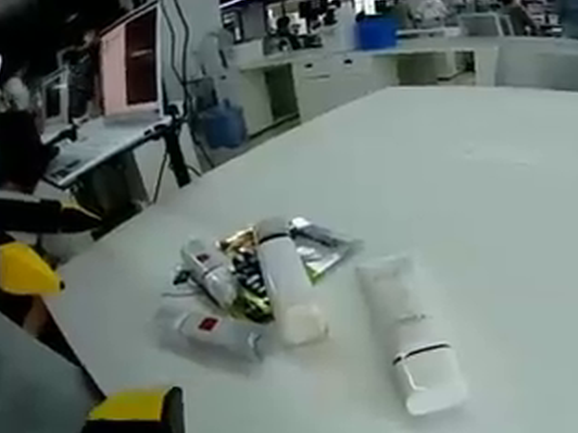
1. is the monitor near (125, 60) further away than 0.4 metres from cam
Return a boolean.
true
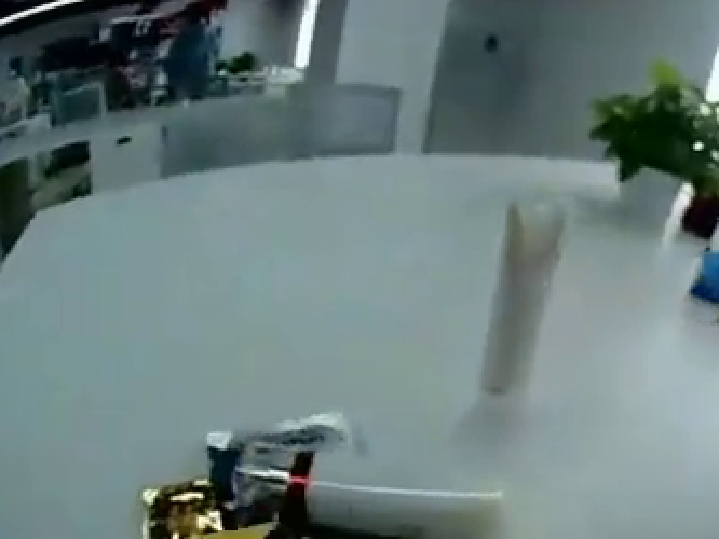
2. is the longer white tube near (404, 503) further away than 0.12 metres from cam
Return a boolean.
true
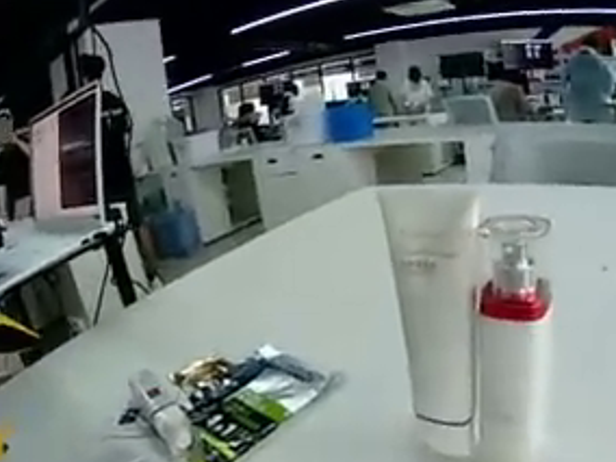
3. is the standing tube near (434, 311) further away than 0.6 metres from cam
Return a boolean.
false
